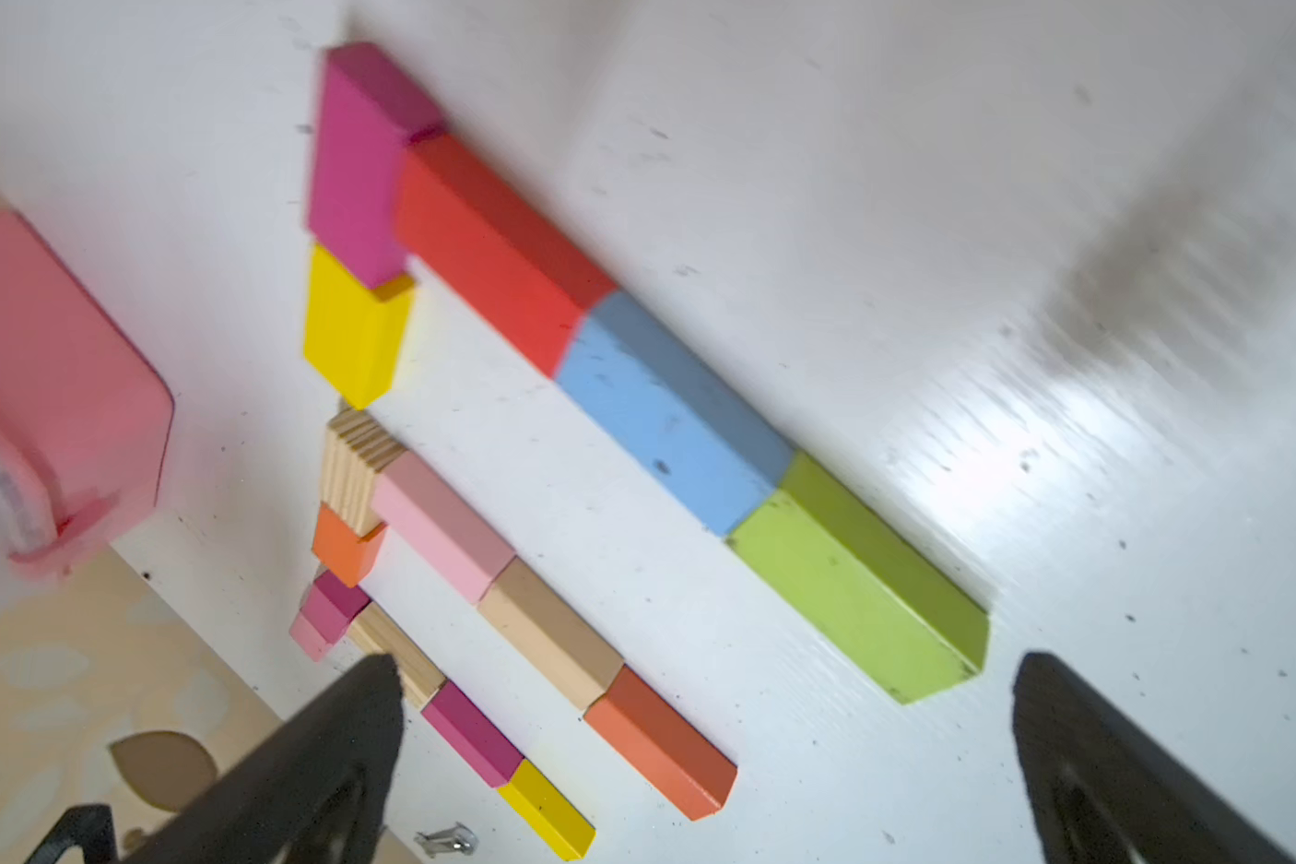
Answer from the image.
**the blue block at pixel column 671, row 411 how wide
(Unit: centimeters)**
2.8 cm.

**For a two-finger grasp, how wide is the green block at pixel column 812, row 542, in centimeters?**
3.1 cm.

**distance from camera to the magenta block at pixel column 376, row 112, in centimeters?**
14.7 cm.

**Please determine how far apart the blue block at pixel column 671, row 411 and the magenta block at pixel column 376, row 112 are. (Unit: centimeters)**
9.7 cm.

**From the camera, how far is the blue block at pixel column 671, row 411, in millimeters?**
147 mm.

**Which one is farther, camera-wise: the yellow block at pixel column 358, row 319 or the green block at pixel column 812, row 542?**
The yellow block.

